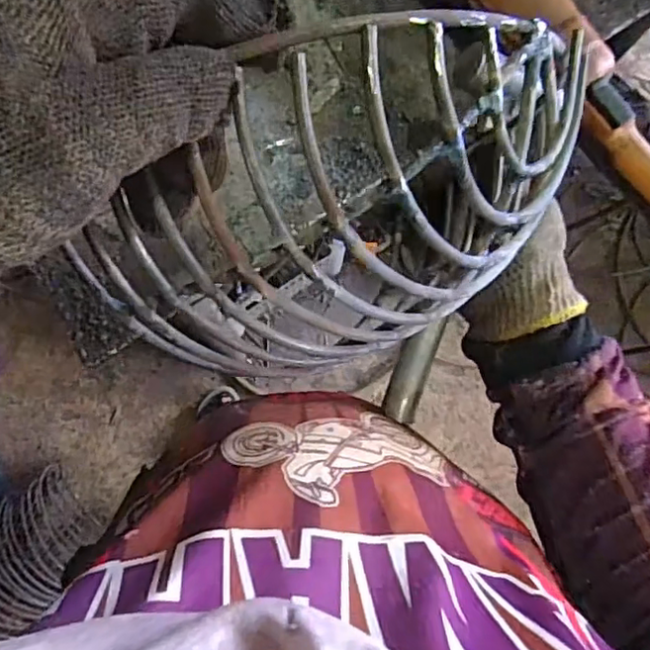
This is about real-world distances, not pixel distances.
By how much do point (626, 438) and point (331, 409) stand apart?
0.553 ft

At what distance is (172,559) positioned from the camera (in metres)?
0.256

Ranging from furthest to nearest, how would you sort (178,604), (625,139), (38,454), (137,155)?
(38,454) > (625,139) > (178,604) > (137,155)

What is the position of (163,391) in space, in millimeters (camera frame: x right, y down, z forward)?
(-354, 141, 1289)

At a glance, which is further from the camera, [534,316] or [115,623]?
[534,316]

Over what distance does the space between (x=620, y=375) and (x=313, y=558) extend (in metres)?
0.225

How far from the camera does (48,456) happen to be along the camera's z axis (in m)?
1.286

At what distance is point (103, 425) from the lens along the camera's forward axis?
4.235 ft

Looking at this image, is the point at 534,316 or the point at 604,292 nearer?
the point at 534,316

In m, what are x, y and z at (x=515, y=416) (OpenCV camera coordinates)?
(0.117, 0.054, 0.375)

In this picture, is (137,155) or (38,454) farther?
(38,454)

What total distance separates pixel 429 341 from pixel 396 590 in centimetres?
17.0

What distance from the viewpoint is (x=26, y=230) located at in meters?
0.163

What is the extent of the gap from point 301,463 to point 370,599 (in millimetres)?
78

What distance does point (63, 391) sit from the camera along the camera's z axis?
4.251 ft

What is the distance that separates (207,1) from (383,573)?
23.7cm

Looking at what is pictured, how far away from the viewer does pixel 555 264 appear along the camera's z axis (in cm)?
36.0

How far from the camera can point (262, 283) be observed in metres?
0.225

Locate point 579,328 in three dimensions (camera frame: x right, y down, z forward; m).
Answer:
(0.154, 0.001, 0.366)

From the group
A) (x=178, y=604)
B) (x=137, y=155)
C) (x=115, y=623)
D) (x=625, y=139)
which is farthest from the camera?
(x=625, y=139)

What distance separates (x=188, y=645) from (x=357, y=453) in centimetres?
15.7

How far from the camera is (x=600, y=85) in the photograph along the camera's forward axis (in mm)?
417

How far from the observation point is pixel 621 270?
4.503ft
